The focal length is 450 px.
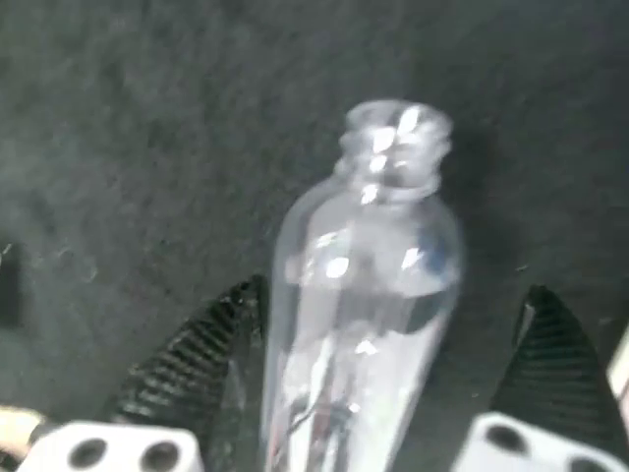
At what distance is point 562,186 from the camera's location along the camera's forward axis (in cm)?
11.1

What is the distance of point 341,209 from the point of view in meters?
0.110

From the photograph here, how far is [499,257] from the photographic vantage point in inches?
4.83

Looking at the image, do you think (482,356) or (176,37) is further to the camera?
(482,356)

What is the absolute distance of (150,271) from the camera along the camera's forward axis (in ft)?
0.456

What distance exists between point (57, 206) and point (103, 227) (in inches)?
0.55

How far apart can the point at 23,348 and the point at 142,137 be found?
0.343 ft

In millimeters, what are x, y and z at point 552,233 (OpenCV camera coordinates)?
(64, 1, 117)

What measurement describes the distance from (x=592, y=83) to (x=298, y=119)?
6.6 centimetres

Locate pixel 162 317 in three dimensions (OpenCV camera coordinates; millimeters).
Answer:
(-48, 29, 148)

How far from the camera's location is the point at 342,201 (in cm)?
11.0

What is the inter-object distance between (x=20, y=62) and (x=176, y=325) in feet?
0.287

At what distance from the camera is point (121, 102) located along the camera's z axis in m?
0.112

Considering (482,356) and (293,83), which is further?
(482,356)

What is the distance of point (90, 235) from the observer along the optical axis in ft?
0.442

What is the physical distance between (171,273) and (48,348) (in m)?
0.065

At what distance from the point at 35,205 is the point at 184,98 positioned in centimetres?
5.9

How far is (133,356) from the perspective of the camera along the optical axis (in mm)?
160

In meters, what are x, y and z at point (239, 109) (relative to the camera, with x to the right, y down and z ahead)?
(-0.017, -0.030, 0.109)

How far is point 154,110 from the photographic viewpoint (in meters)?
0.112

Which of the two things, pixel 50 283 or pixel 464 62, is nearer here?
pixel 464 62
